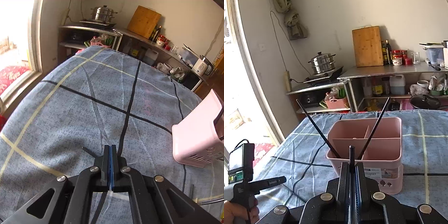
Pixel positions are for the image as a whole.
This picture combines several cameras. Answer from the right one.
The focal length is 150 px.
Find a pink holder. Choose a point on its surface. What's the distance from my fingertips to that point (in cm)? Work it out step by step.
Where the fingertips would meet: pixel (351, 170), depth ≈ 12.9 cm
Pink holder: pixel (390, 153), depth ≈ 29.5 cm
Forward = object depth - fingertip depth = 29.5 - 12.9 = 16.6 cm
Right of the fingertips ≈ 8.1 cm
Down from the fingertips ≈ 1.3 cm
Straight-line distance = √(forward² + right² + down²) = √(16.6² + 8.1² + 1.3²) = 18.5 cm
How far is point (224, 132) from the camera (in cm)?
280.0
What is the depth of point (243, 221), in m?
0.180
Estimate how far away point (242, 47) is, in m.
1.006
